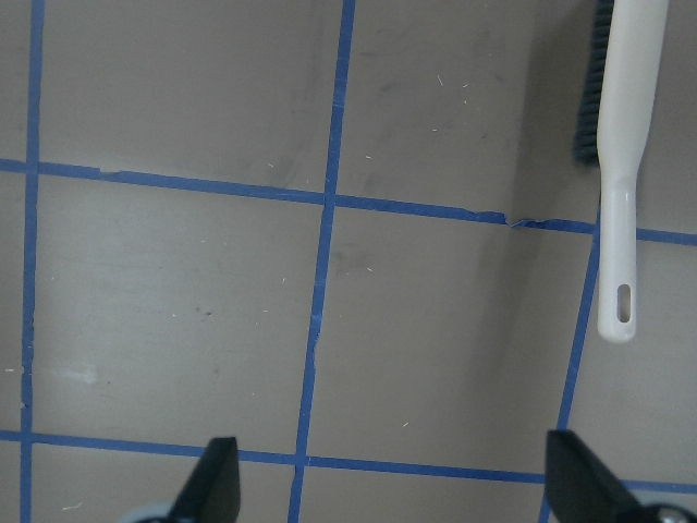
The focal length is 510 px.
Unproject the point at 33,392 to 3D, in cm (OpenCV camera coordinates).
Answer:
(-27.9, 11.4, 44.3)

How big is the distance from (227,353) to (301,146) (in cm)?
19.0

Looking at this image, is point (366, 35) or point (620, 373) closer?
point (366, 35)

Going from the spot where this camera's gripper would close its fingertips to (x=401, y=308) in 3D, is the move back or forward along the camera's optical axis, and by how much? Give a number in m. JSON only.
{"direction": "forward", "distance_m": 0.284}

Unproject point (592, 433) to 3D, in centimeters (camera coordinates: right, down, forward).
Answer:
(22.7, 15.9, 47.2)

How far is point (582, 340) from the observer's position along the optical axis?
1.497 ft

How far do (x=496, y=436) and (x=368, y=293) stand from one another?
18.2 centimetres

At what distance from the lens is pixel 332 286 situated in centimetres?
43.8

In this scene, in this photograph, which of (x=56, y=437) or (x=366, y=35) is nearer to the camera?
(x=366, y=35)

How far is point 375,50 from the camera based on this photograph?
40.8 cm

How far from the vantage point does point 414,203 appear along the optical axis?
429 mm

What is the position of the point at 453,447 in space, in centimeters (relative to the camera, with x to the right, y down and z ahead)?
(9.6, 17.0, 46.8)

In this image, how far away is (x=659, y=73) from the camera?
1.374 ft

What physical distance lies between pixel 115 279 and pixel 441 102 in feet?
1.02

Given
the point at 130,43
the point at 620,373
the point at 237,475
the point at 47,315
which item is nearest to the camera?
the point at 237,475

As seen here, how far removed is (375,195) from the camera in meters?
0.43

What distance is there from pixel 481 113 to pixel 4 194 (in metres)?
0.40

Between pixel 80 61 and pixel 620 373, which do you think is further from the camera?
pixel 620 373

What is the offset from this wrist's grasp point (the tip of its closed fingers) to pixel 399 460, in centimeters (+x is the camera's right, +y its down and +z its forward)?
(3.3, 12.5, 30.8)

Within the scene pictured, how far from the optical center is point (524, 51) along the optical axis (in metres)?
0.41

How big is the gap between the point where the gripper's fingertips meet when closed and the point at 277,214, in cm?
29.3

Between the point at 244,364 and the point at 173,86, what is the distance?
0.24 metres

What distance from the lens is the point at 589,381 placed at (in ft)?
1.52

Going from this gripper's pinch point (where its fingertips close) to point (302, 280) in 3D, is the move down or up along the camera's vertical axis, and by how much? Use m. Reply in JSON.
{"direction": "up", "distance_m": 0.043}

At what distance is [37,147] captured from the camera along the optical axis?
1.342 feet

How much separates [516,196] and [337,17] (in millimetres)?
208

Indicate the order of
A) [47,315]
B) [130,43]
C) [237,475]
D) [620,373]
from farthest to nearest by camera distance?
1. [620,373]
2. [47,315]
3. [130,43]
4. [237,475]
